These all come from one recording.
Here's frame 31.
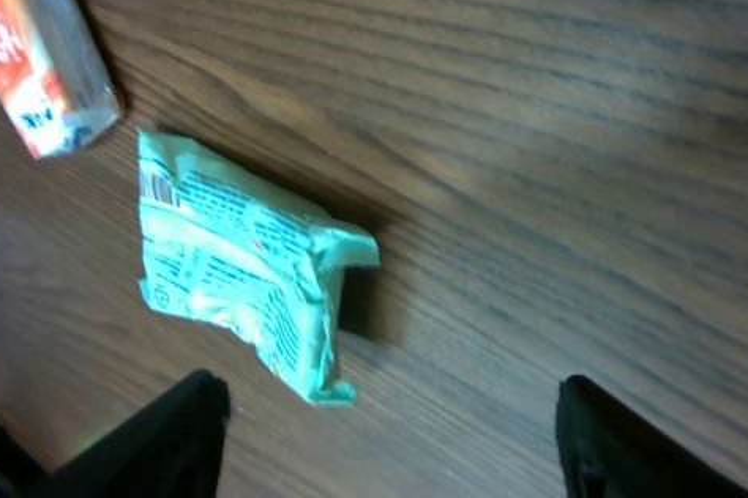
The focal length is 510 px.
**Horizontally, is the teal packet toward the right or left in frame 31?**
left

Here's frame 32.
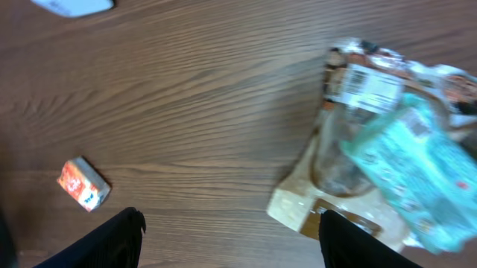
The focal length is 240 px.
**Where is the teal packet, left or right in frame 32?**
right

